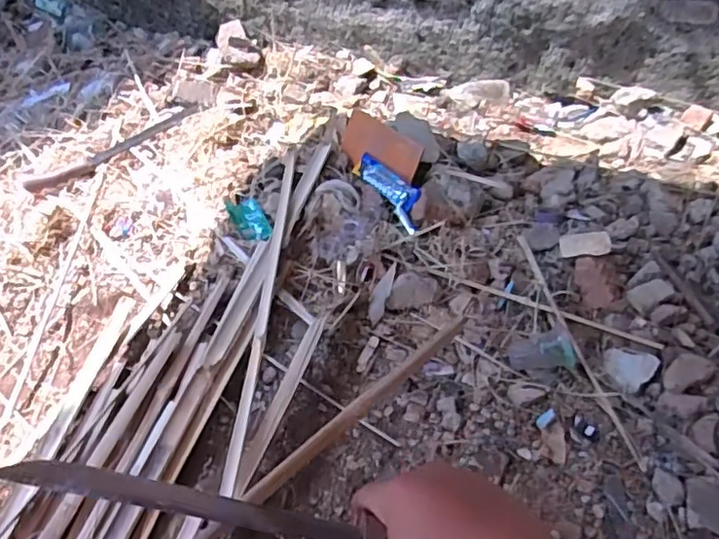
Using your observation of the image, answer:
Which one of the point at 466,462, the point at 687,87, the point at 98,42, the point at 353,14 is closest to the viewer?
the point at 466,462

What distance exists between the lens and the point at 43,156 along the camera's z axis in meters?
1.270

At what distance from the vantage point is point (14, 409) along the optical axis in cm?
93.2

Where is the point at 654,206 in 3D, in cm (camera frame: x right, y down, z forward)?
(54.1, -11.5, 114.3)

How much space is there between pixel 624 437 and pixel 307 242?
0.589 m

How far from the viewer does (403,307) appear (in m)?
1.014

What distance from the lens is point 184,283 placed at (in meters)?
1.086

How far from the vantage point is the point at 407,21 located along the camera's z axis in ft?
4.711

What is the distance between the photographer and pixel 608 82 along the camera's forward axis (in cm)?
134.1

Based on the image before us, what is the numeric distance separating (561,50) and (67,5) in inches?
54.76

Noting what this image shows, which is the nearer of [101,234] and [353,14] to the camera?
[101,234]

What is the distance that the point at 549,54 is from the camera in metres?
1.351

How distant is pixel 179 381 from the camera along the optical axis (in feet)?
3.058

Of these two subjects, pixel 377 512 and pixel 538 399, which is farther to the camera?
pixel 538 399

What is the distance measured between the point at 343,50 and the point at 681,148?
2.619ft

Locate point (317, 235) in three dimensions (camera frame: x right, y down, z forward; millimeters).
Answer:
(-76, -61, 1098)

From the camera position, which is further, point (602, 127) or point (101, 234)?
point (602, 127)

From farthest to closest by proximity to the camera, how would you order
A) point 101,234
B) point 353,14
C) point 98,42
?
point 98,42, point 353,14, point 101,234

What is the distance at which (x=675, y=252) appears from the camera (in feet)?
3.575

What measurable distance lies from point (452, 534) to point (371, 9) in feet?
4.419

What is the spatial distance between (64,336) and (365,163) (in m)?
0.630

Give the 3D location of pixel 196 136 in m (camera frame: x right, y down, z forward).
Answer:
(-0.344, -0.279, 1.266)

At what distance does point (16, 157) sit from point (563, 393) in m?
1.168
